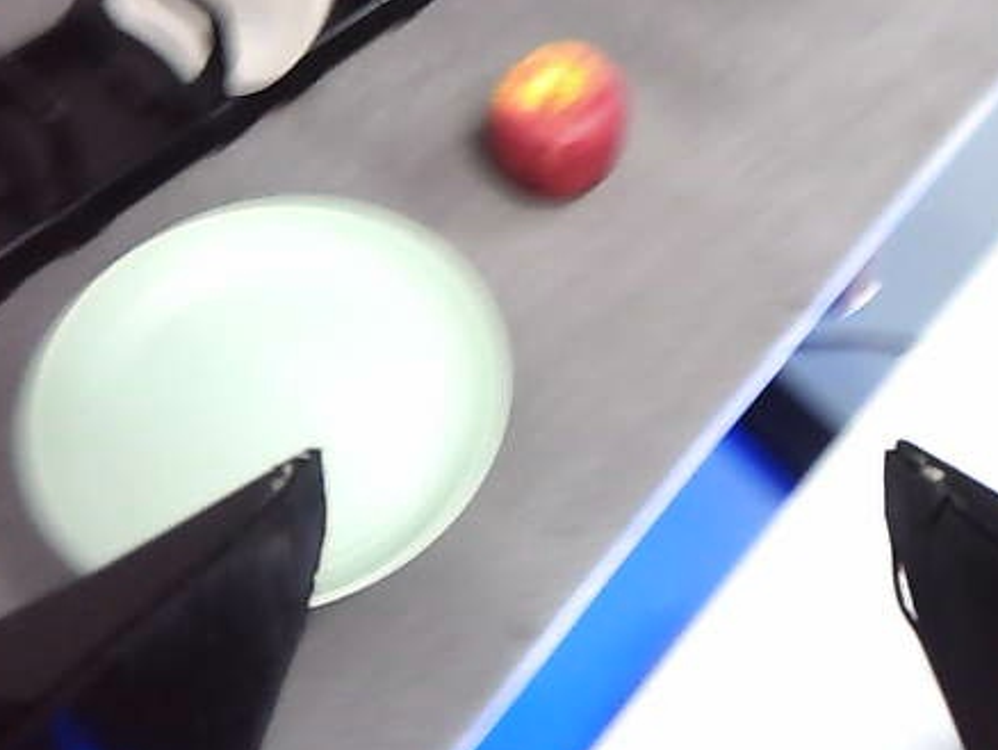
The breadth of the apple is about 71 millimetres.
The apple seen at <557, 108> lies at a distance from the green plate seen at <279, 327> of about 172 millimetres.
From the lens, the green plate is about 494 millimetres away.
The apple appears at a camera distance of 517 millimetres.
